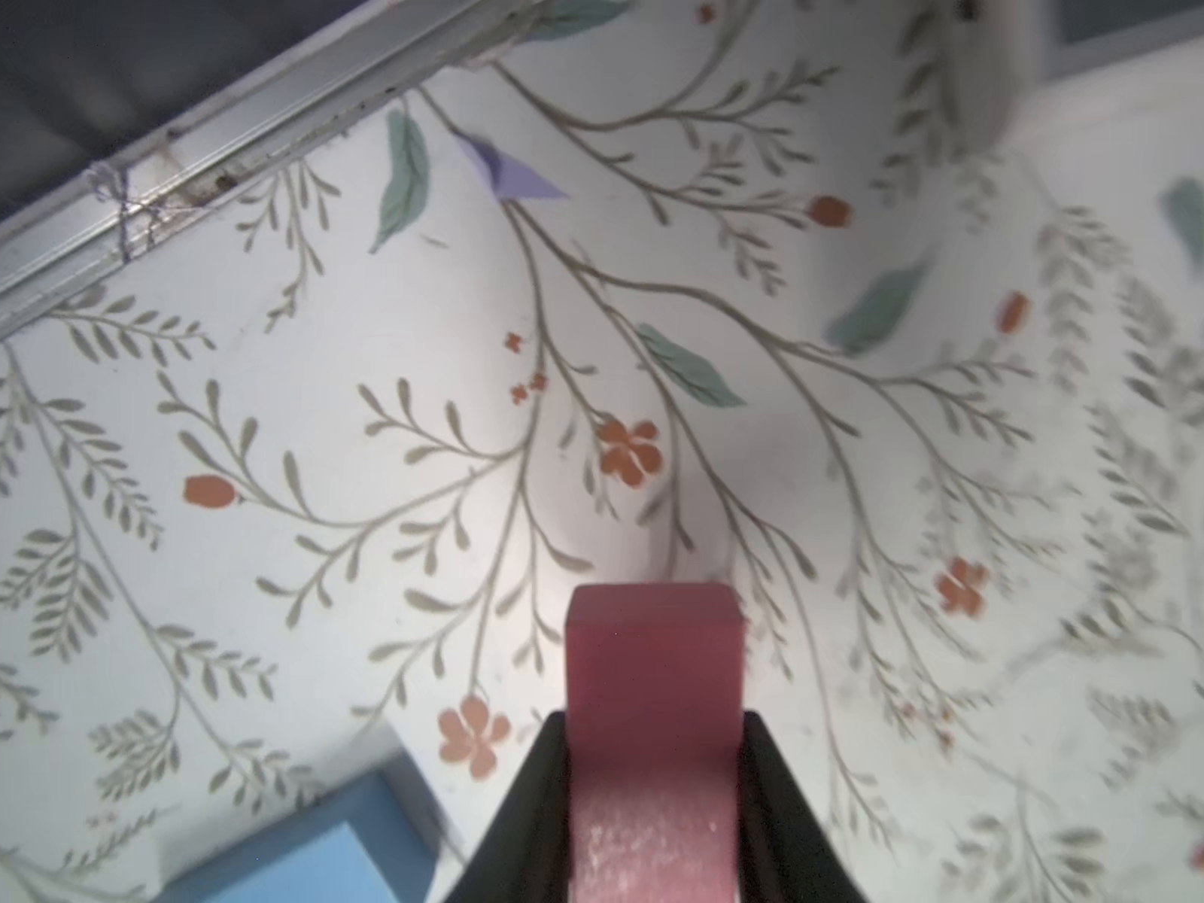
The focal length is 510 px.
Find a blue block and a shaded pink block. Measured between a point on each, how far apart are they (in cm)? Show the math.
Blue block: pixel (348, 851), depth ≈ 10.9 cm
Shaded pink block: pixel (654, 641), depth ≈ 7.7 cm
Gap in the image plane ≈ 8.5 cm
Depth gap = 10.9 − 7.7 = 3.2 cm
Distance = √(gap in the image plane² + depth gap²) = √(8.5² + 3.2²) = 9.1 cm
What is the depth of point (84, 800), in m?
0.119
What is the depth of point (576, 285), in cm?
11.4
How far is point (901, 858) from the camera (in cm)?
13.5
